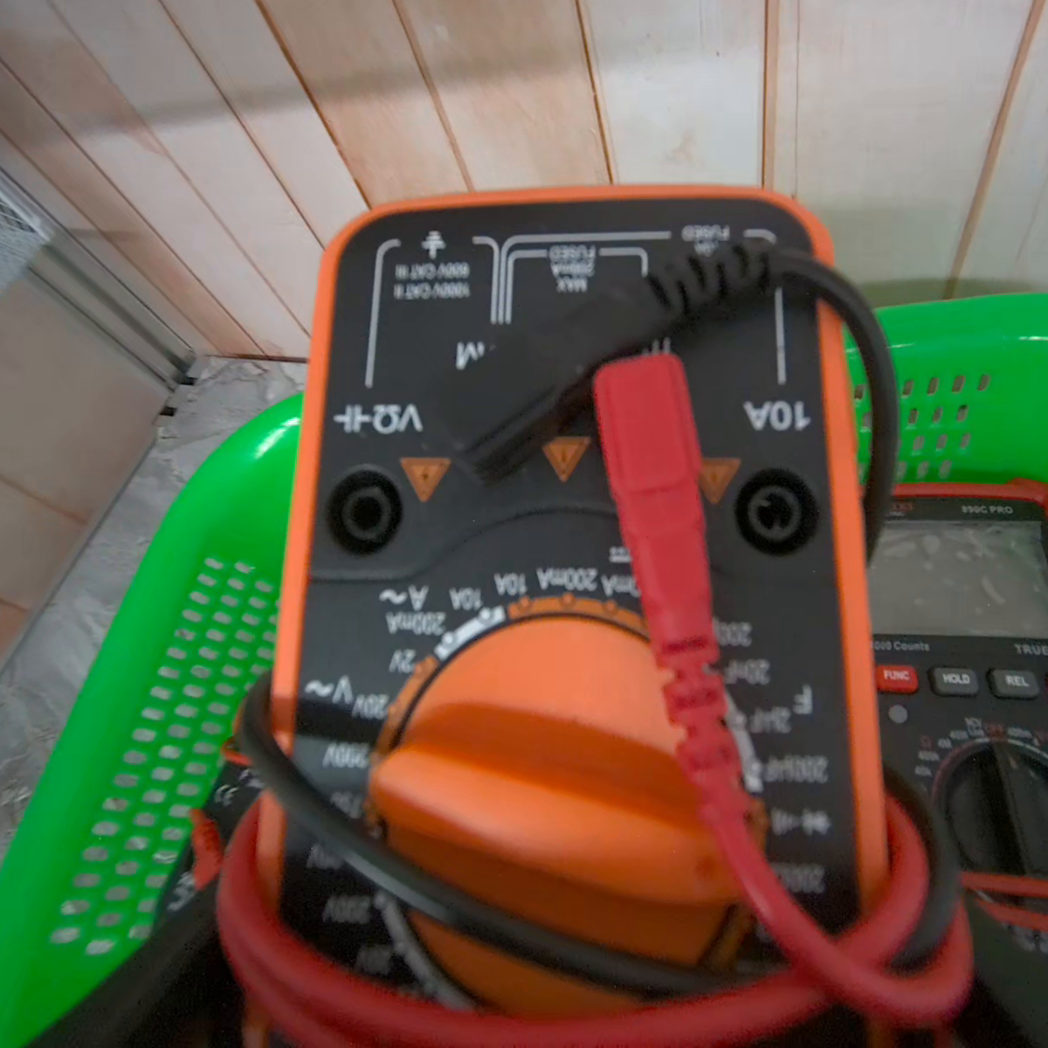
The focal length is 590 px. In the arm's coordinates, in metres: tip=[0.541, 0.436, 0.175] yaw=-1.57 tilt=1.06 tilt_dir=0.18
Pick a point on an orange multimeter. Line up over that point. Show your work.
Orange multimeter: pixel (468, 704)
Spot straight below the gripper: (583, 851)
Offset right in the image ~ -0.004 m
Offset up in the image ~ 0.012 m
Image right, in the arm's axes = (cos(yaw), sin(yaw)) = (cos(-1.57), sin(-1.57)) = (0.001, -1.000)
Image up, in the arm's axes = (-sin(yaw), cos(yaw)) = (1.000, 0.001)
Move = offset right * image right + offset up * image up = -0.004 * (0.001, -1.000) + 0.012 * (1.000, 0.001) = (0.012, 0.004) m
Target = tip + move = (0.541, 0.436) + (0.012, 0.004) = (0.553, 0.440) m
Length of the move = sqrt(0.012**2 + 0.004**2) = 0.013 m
Already lined up (within 0.02 m)? 0.013 < 0.02, so yes
